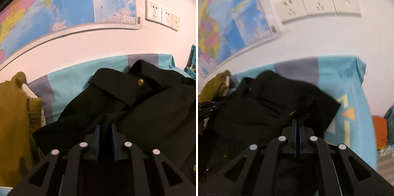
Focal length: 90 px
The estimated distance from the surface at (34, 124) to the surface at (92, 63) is 21.9 cm.
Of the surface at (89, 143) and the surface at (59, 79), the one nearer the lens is the surface at (89, 143).
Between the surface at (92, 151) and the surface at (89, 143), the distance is 1.3 cm.
